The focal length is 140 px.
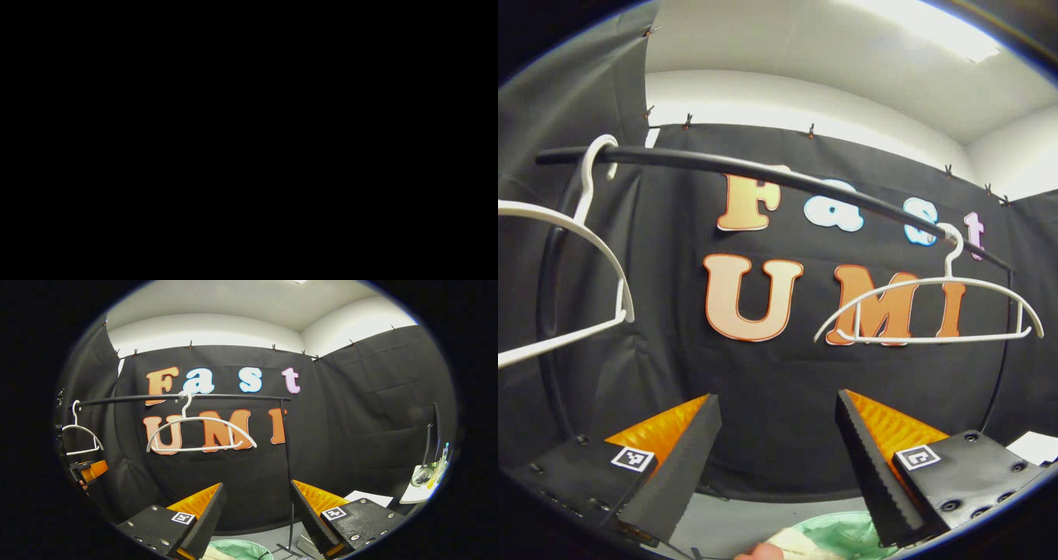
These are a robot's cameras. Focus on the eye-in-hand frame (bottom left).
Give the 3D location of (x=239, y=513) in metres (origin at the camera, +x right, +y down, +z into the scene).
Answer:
(-0.088, 0.882, 0.865)

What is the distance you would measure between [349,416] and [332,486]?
80.2 cm

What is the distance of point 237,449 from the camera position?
91.9 cm

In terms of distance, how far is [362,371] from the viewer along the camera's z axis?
79.9cm

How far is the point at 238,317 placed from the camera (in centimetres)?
201.2

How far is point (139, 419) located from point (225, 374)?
77.5cm

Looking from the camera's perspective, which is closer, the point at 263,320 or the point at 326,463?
the point at 326,463

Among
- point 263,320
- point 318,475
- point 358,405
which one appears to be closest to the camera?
point 358,405

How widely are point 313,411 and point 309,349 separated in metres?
1.907

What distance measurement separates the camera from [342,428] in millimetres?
1033

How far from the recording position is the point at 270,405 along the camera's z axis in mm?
1016

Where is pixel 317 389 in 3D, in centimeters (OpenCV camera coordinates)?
(67.8, -35.4, 119.5)

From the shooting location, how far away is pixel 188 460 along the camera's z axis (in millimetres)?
830

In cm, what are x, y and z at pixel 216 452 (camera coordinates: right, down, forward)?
(-22.1, 25.5, 88.4)

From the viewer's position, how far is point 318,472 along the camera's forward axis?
107.4 centimetres

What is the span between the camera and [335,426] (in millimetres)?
1091

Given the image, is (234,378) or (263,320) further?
(263,320)

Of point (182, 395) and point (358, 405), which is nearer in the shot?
point (182, 395)

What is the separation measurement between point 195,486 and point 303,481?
2.968 ft

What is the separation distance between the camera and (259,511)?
35.59 inches

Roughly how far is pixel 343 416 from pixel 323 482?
76.0 centimetres

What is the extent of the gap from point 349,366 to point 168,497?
2028 mm

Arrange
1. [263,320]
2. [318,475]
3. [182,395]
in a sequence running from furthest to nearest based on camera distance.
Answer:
[263,320]
[318,475]
[182,395]
